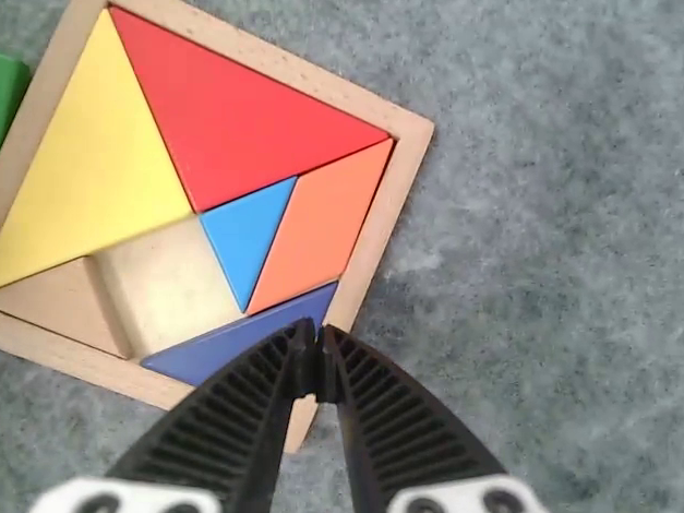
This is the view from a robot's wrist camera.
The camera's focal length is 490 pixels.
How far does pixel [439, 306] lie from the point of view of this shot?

175 mm, roughly.

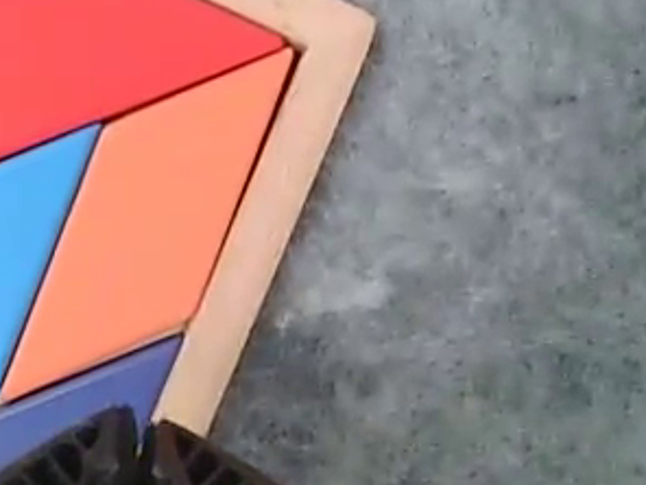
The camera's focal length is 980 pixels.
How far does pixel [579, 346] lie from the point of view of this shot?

187 mm, roughly.

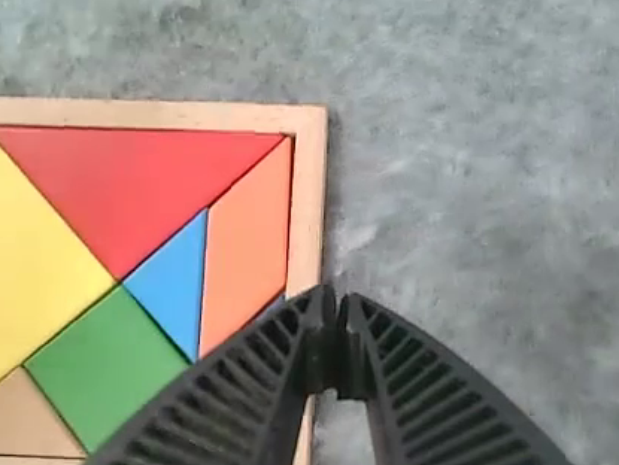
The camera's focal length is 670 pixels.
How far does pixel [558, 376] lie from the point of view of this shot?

204 mm, roughly.

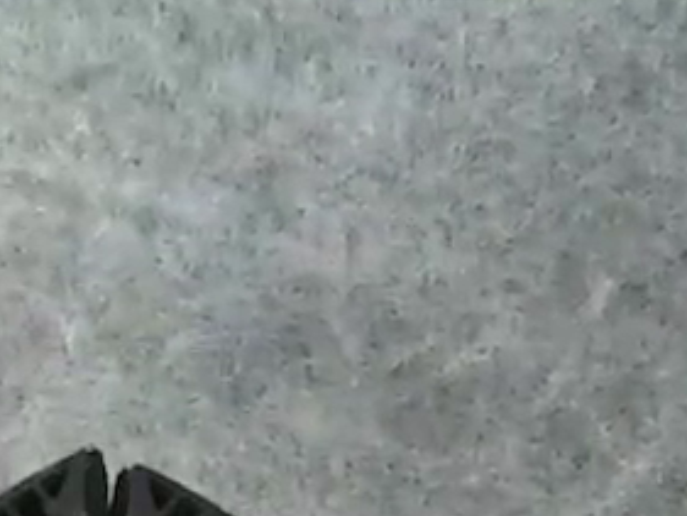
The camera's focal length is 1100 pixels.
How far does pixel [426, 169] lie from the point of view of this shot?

179 mm, roughly.

